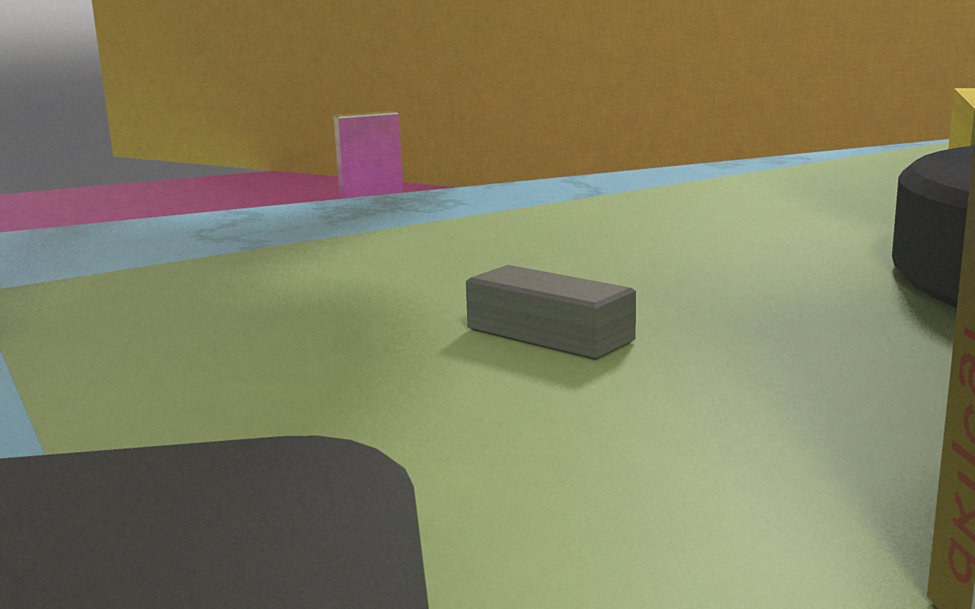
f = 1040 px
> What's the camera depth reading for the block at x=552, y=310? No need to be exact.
282 mm
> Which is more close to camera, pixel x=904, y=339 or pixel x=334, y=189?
pixel x=904, y=339
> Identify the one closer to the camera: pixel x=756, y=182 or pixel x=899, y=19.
pixel x=756, y=182
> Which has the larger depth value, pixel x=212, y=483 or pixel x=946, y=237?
pixel x=946, y=237
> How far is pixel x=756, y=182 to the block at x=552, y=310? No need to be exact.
259 mm
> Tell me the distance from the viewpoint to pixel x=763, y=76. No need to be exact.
3443 mm
